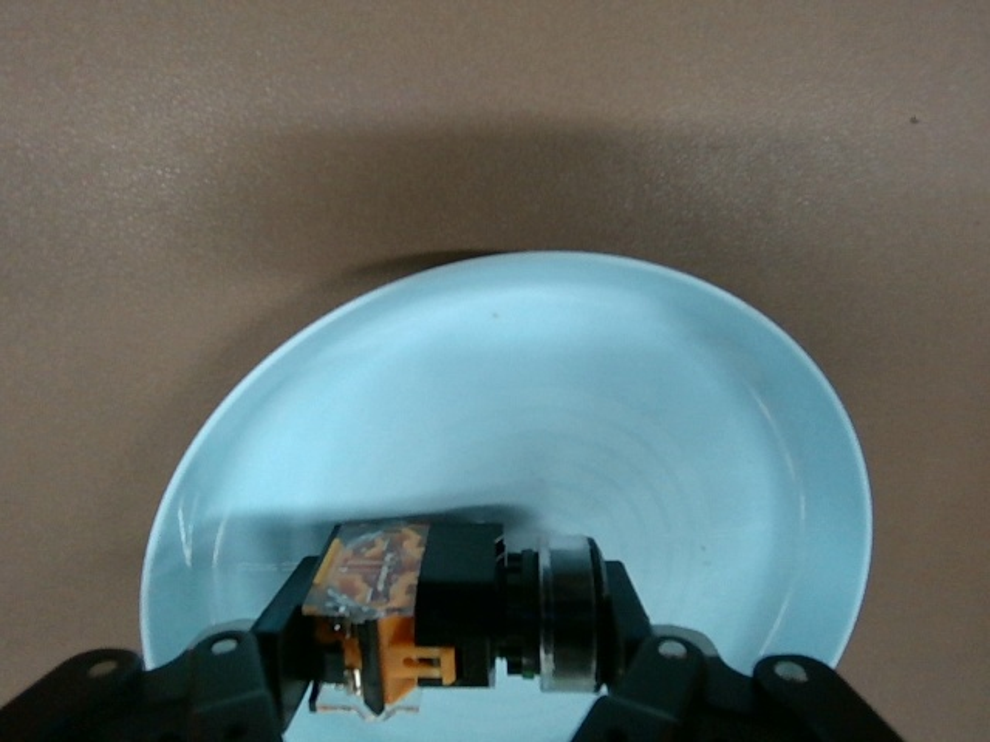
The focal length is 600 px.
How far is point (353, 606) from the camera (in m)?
0.125
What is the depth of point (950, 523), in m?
0.192
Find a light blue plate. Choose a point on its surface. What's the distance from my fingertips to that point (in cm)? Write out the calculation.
Where the fingertips would meet: at (462, 604), depth ≈ 16.4 cm
Light blue plate: at (604, 398), depth ≈ 14.8 cm
Ahead = object depth - fingertip depth = 14.8 - 16.4 = -1.6 cm
Right of the fingertips ≈ 3.6 cm
Down from the fingertips ≈ -5.7 cm
Total distance = sqrt(ahead^2 + right^2 + down^2) = sqrt((-1.6)^2 + 3.6^2 + (-5.7)^2) = 6.9 cm
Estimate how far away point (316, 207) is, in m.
0.131
